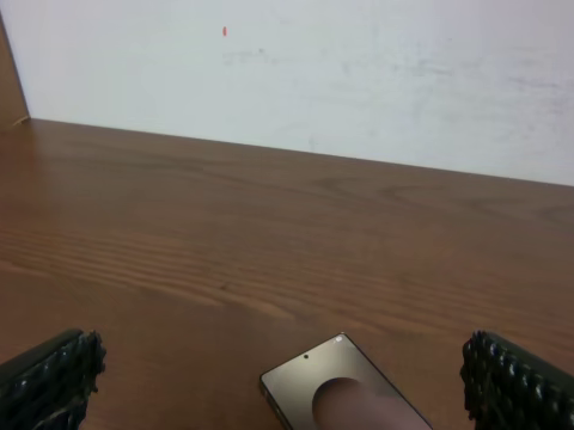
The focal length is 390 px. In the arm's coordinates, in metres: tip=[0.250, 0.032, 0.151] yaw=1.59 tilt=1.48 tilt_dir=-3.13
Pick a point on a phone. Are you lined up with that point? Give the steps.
Phone: pixel (329, 392)
Where the gripper would land, going straight down: below the image
Offset right in the image ≈ 0.041 m
Offset up in the image ≈ 0.091 m
Image right, in the arm's axes = (cos(yaw), sin(yaw)) = (cos(1.59), sin(1.59)) = (-0.019, 1.000)
Image up, in the arm's axes = (-sin(yaw), cos(yaw)) = (-1.000, -0.019)
Move = offset right × image right + offset up × image up = 0.041 × (-0.019, 1.000) + 0.091 × (-1.000, -0.019) = (-0.092, 0.039) m
Goal = tip + move = (0.250, 0.032) + (-0.092, 0.039) = (0.158, 0.071) m
Length of the move = √((-0.092)² + 0.039²) = 0.100 m
Lined up (within 0.02 m)? 0.100 ≥ 0.02, so no
